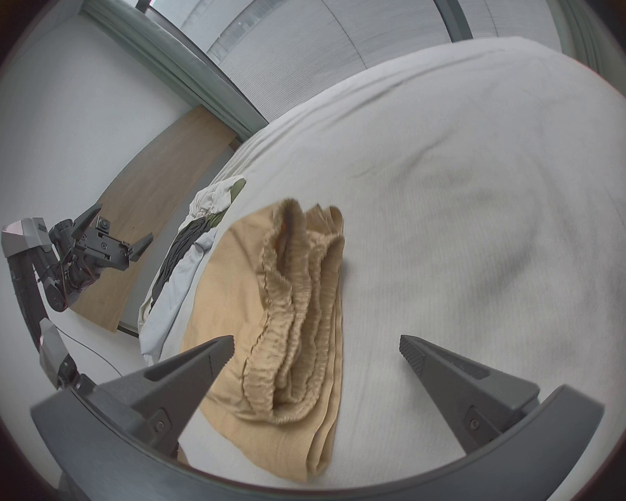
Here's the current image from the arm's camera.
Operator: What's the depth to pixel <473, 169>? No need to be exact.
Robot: 12 centimetres.
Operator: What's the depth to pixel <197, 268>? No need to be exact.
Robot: 40 centimetres.
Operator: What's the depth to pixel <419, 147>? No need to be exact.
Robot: 17 centimetres.
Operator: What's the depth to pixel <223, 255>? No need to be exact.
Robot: 24 centimetres.
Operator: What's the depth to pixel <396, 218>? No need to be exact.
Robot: 15 centimetres.
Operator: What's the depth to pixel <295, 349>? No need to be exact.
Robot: 11 centimetres.
